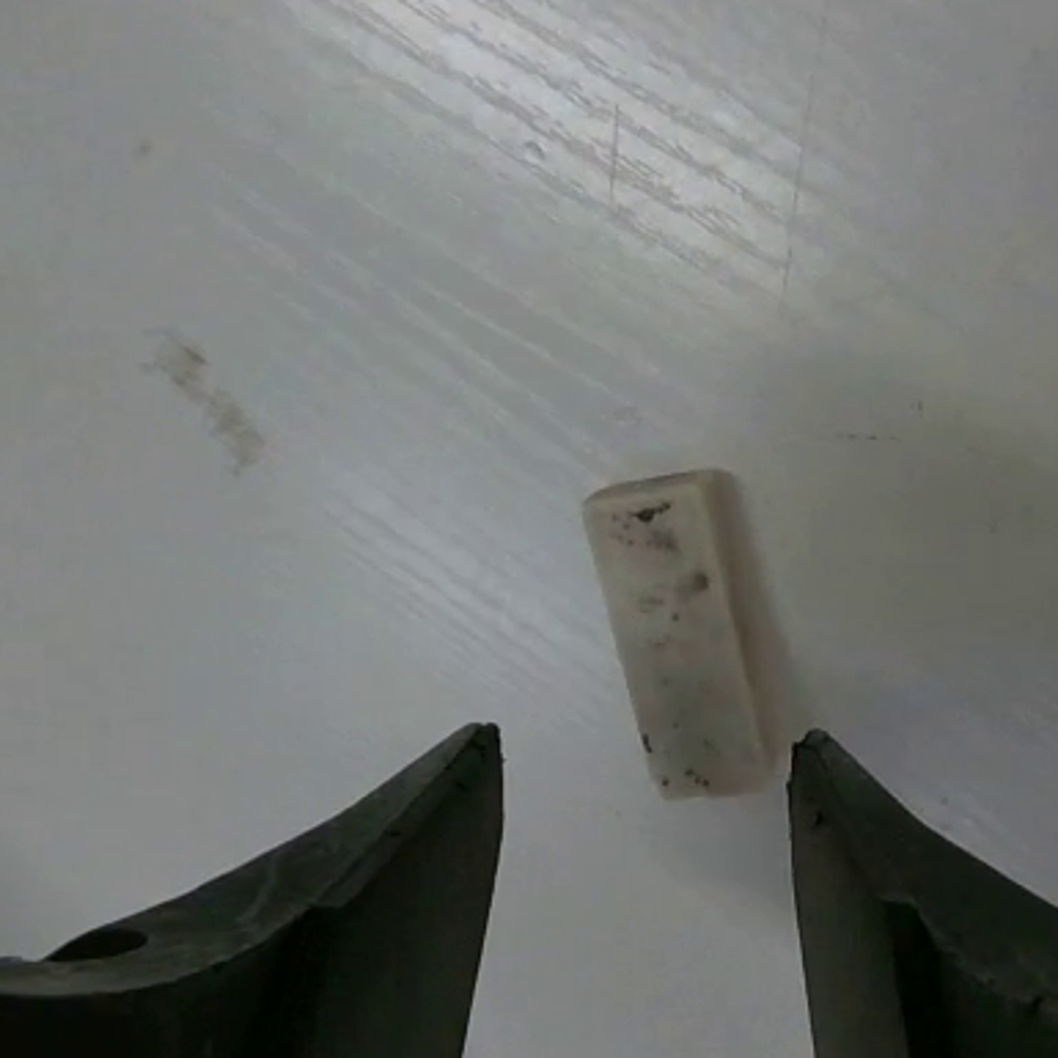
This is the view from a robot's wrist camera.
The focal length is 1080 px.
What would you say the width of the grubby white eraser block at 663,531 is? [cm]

2.2 cm.

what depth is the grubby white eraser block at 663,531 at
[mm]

170 mm.

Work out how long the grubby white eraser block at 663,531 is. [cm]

5.5 cm.

